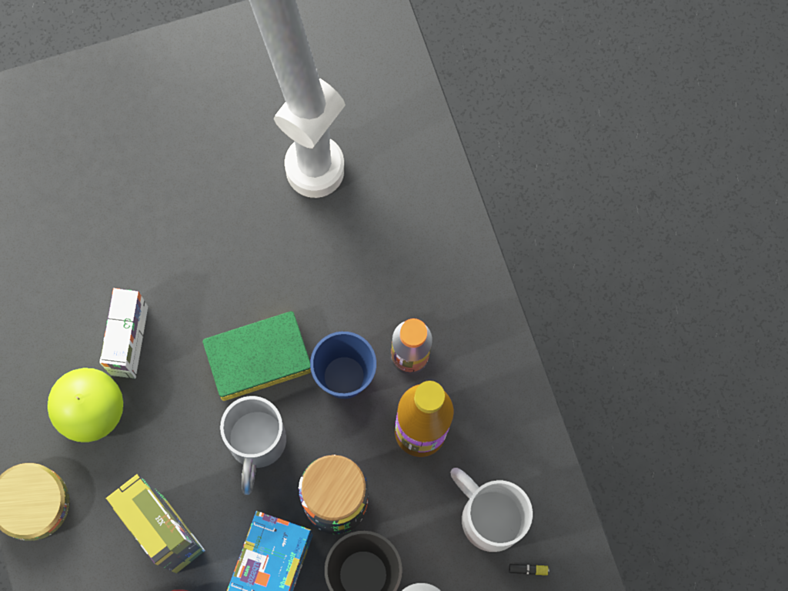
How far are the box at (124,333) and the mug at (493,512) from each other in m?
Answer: 0.47 metres.
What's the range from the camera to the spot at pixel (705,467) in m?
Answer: 2.24 metres.
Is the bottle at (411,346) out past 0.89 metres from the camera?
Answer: Yep.
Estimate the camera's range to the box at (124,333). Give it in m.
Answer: 1.56 metres.
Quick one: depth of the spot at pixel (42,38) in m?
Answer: 2.41 metres.
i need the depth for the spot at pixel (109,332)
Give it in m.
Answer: 1.56 metres.
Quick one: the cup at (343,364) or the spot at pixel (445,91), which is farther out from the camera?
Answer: The spot at pixel (445,91).
